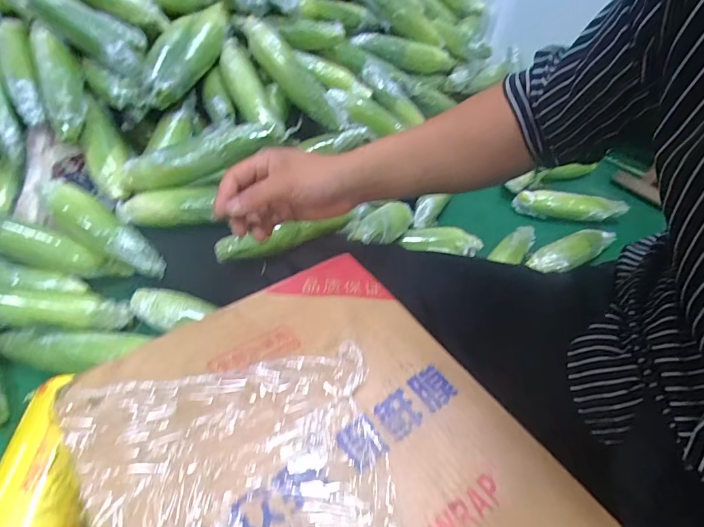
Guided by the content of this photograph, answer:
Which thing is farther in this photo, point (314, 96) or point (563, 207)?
point (563, 207)

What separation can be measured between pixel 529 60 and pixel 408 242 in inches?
24.17

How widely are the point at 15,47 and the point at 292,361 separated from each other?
69.6 cm

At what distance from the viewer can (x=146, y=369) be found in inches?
13.32

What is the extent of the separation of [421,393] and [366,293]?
118mm

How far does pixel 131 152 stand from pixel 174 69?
5.94 inches

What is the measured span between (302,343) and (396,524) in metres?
0.159

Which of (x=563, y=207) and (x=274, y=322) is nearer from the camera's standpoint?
(x=274, y=322)

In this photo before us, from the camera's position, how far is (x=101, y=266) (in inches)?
24.61

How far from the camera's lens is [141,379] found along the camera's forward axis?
332 millimetres

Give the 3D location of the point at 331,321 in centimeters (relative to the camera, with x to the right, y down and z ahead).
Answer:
(-1.9, 5.5, 39.7)

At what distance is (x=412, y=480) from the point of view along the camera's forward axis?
30.5 cm

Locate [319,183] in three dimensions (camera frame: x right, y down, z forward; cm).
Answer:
(-3.1, -7.5, 39.0)

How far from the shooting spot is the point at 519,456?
0.322 meters

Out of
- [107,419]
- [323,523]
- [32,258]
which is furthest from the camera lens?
[32,258]

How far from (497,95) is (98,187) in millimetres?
601

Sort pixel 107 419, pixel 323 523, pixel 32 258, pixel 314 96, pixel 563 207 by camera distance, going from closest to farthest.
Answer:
pixel 323 523 → pixel 107 419 → pixel 32 258 → pixel 314 96 → pixel 563 207

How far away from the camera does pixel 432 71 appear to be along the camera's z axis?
91.7cm

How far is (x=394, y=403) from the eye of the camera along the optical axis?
0.345 m

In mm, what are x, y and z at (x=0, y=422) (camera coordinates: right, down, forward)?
(-406, 184, 480)

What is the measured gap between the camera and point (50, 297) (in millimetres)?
546

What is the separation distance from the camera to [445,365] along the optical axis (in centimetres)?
37.1

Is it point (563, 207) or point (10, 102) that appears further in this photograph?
point (563, 207)
